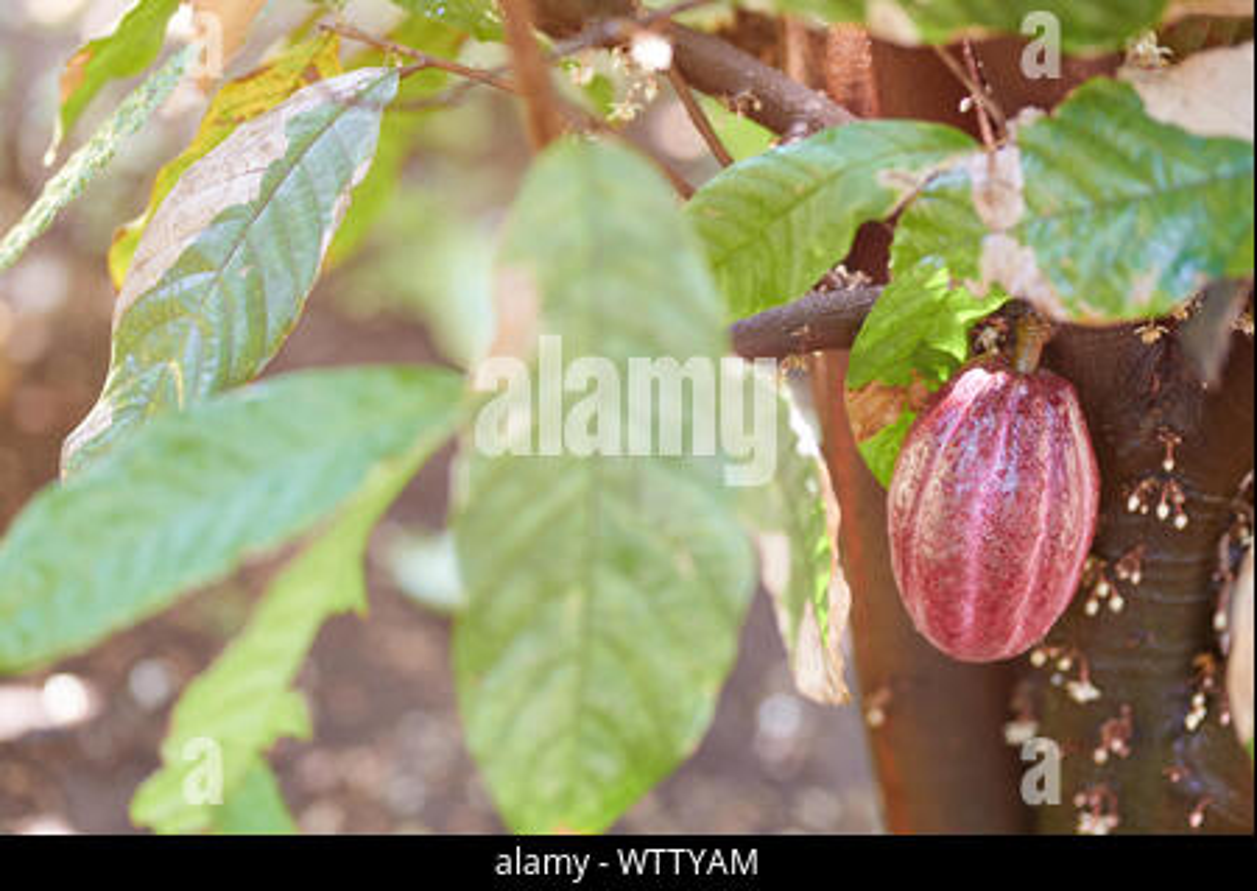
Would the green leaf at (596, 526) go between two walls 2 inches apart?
no

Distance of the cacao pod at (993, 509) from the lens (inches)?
40.4 inches

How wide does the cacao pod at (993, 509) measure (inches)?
4.1 inches

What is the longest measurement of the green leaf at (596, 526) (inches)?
9.7 inches

